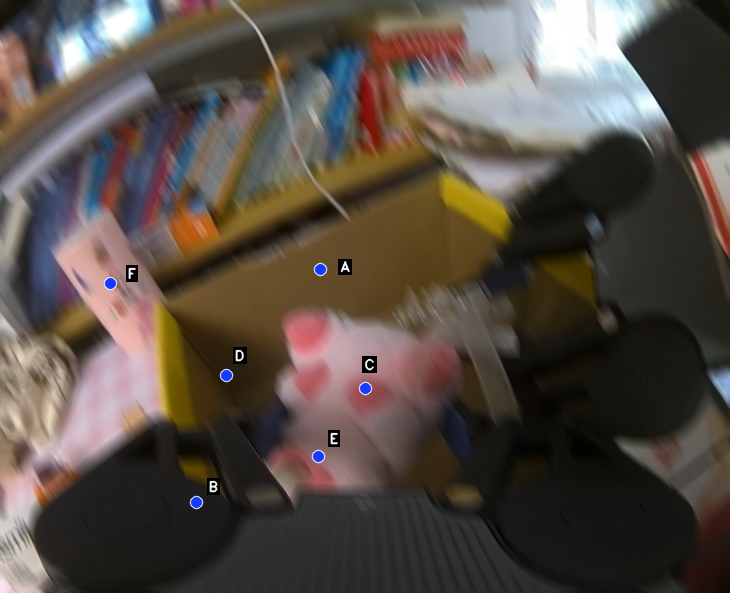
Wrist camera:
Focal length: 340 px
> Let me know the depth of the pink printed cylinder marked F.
272 mm
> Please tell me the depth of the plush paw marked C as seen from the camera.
119 mm
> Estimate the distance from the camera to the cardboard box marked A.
243 mm
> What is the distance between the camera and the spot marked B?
54 mm
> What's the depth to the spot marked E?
111 mm
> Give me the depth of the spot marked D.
257 mm
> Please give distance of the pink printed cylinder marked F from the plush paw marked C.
305 mm
